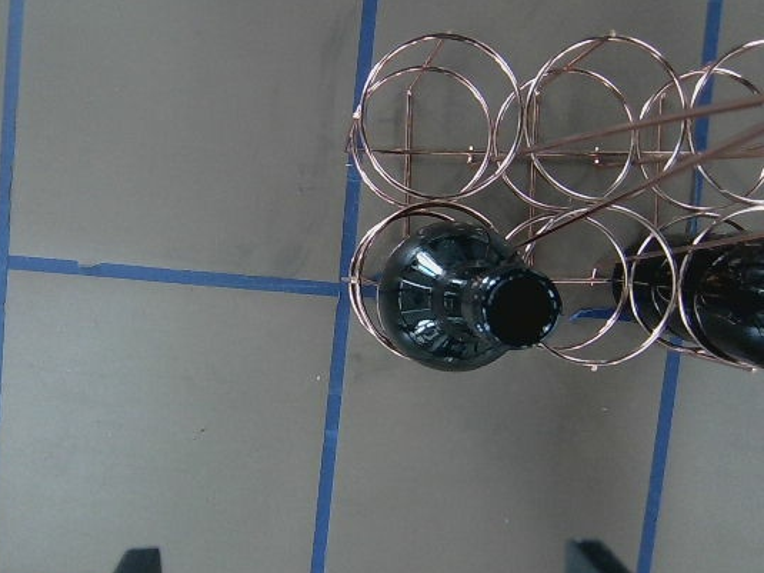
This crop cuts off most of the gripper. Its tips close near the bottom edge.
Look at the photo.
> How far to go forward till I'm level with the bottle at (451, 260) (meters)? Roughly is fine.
Measured along the approach axis, the fingertips are short of the bottle at (451, 260) by 0.14m.
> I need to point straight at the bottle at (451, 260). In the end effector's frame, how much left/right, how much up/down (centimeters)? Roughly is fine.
Aligning the claw with the bottle at (451, 260) in the end effector's frame takes 5cm right and 7cm up.
